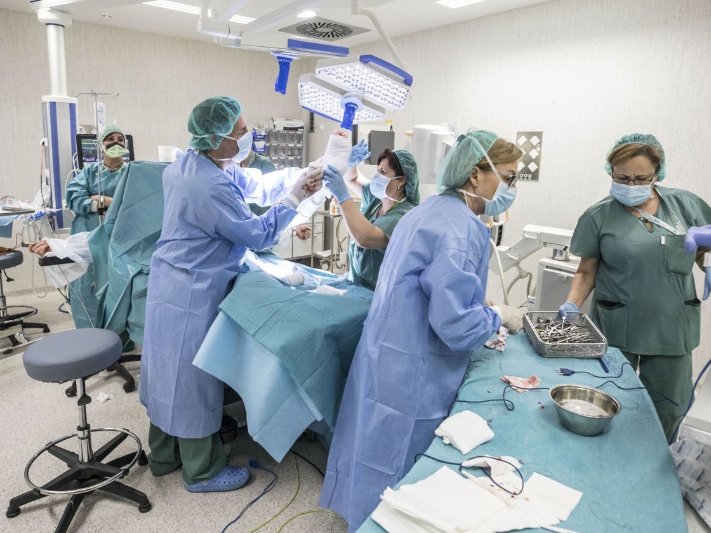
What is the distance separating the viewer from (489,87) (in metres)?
4.09

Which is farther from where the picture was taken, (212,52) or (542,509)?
(212,52)

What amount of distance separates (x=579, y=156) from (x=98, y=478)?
11.8 feet

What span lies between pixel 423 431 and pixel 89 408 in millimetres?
2219

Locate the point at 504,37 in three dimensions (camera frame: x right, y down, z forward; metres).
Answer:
(1.21, -1.86, 3.92)

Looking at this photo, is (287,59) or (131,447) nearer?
(287,59)

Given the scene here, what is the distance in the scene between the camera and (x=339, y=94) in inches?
63.0

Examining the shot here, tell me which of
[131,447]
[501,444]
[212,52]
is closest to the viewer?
[501,444]

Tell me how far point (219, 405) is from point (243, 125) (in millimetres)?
1206

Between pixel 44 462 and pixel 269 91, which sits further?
pixel 269 91

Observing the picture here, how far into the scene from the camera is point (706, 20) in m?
2.92

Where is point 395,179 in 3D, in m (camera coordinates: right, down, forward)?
(0.18, -0.39, 2.14)

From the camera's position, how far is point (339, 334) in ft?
5.81

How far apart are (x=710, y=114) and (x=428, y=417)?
288 cm

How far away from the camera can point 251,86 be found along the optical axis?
5.88m

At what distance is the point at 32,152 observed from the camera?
4.61 meters

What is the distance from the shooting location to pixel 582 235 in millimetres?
1912

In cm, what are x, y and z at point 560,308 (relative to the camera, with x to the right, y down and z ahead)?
(79, 16, 186)

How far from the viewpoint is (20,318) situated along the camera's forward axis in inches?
151

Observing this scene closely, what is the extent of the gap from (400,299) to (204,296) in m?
0.92

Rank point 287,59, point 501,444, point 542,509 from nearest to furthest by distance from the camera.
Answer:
point 542,509
point 501,444
point 287,59

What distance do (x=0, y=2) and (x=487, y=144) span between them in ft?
15.0

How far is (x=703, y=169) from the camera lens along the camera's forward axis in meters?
3.05
